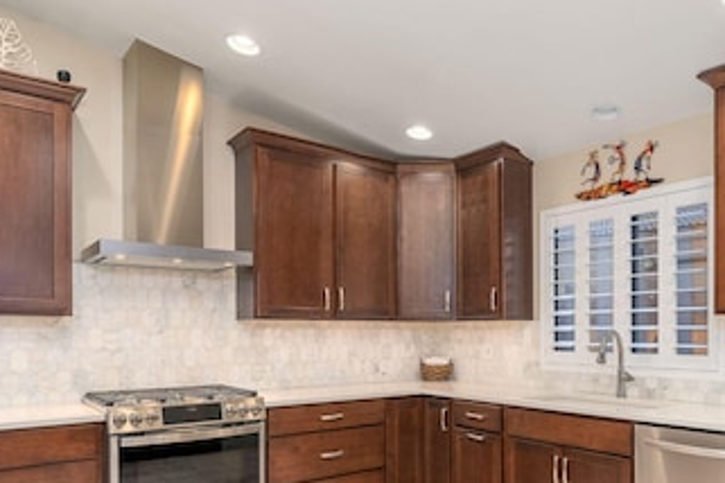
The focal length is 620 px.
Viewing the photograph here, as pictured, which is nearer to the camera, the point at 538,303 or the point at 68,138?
the point at 68,138

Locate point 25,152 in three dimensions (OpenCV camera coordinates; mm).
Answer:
(-1605, -397, 3326)

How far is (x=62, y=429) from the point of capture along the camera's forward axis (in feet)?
9.64

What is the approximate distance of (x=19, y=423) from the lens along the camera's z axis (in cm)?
283

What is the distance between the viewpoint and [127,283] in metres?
3.84

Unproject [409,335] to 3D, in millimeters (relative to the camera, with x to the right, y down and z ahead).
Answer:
(399, 766, 4870)

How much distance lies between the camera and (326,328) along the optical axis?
4505 mm

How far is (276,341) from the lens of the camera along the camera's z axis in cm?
429

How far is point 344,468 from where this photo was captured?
12.1ft

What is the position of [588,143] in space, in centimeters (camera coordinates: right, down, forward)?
(146, -61, 392)

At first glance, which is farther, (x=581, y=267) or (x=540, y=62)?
(x=581, y=267)

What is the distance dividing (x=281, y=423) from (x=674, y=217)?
2530 millimetres

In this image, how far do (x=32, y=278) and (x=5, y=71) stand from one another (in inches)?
38.7

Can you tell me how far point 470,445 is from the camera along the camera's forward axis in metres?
3.69

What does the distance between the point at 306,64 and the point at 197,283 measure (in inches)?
58.6

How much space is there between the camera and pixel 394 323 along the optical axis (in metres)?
4.82

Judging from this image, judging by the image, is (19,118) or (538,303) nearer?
(19,118)

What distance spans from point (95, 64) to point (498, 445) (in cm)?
323

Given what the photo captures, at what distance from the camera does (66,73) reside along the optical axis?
3.63 meters

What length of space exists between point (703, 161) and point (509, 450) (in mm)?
1938

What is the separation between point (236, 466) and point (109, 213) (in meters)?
1.65
